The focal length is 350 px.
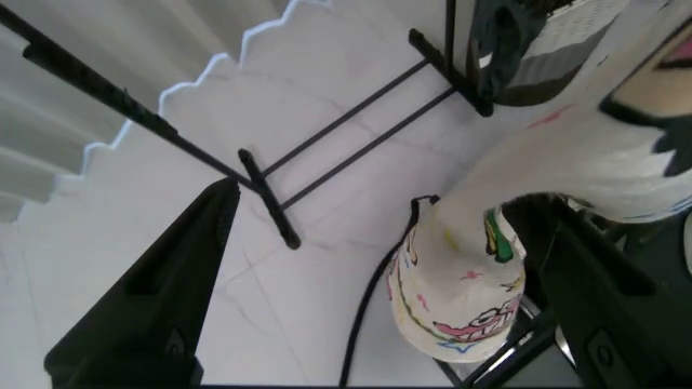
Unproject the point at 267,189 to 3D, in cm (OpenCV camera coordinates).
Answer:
(-24.5, -2.4, 114.0)

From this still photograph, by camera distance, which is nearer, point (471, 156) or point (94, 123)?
point (471, 156)

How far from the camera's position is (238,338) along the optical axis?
3.419 ft

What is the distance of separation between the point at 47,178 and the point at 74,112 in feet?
1.068

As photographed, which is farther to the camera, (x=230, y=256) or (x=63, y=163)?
(x=63, y=163)

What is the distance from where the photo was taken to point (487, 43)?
659mm

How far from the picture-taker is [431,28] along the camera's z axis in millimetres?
1193

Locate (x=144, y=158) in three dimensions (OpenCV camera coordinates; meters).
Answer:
(-0.755, -0.147, 1.327)

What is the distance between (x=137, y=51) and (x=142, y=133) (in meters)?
0.312

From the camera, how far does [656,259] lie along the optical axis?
256mm

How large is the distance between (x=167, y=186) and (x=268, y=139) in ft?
1.353

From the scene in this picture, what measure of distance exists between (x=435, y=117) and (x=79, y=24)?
111.1 centimetres

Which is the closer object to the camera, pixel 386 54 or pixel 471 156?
pixel 471 156

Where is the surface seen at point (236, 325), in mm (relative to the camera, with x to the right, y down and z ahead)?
(-322, 387, 1054)

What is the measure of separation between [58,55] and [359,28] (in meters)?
0.990

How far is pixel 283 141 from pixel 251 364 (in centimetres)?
70.6

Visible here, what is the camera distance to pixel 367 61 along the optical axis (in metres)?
1.218

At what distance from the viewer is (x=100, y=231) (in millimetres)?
1277

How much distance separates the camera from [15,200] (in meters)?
1.337

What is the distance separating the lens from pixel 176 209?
48.12 inches

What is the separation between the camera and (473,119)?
1.069m
